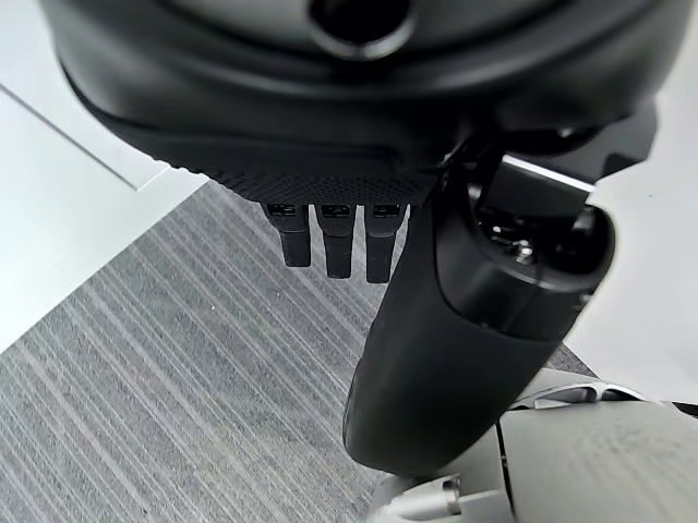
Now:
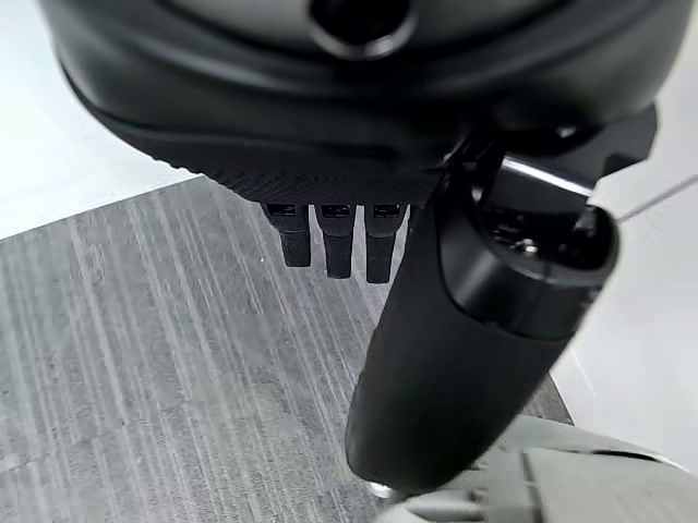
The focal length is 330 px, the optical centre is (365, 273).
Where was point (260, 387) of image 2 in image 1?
[258, 428]
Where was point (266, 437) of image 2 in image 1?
[282, 470]
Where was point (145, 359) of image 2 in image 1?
[140, 444]
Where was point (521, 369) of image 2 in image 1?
on the gripper
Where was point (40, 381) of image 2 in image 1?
[54, 502]
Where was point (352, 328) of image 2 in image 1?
[325, 338]
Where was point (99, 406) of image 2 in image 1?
[117, 504]
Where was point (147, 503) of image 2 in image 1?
out of view
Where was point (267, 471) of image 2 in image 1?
[295, 500]
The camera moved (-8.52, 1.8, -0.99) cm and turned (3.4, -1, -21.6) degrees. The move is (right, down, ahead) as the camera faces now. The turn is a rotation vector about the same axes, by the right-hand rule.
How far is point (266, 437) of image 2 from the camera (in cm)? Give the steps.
Same point in image 1: (282, 470)
Lens distortion: small
Corrected for the turn = (282, 470) rotated by (-3.4, 1, 21.6) degrees = (213, 450)
Disparity in x = 213 − 266 = -53 px
Pixels from centre = 213 − 365 = -152 px
Depth = (focal length × move right − pixels from centre × move ahead) / disparity = (330 × (-8.52) − (-152) × (-0.99)) / (-53) = (-2811.6 − 150.48) / (-53) = -2962.08 / (-53) = 55.9 cm
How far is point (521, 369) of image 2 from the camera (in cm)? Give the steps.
Same point in image 1: it moves with the camera, so can't triangulate
Depth ≈ 6.2 cm
